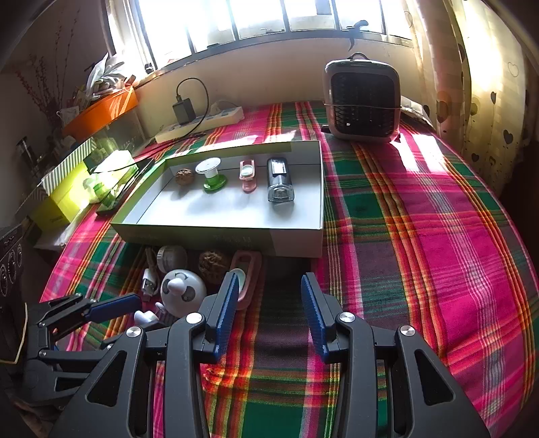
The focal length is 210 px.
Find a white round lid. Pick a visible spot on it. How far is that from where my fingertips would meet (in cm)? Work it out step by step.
Where the fingertips would meet: pixel (269, 283), depth ≈ 12.9 cm
White round lid: pixel (204, 166), depth ≈ 24.6 cm
Ahead = object depth - fingertip depth = 24.6 - 12.9 = 11.7 cm
Right of the fingertips ≈ -8.0 cm
Down from the fingertips ≈ -11.1 cm
Total distance = √(ahead² + right² + down²) = √(11.7² + (-8.0)² + (-11.1)²) = 18.0 cm
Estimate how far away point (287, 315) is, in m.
0.14
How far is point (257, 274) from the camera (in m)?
0.16
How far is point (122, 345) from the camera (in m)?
0.05
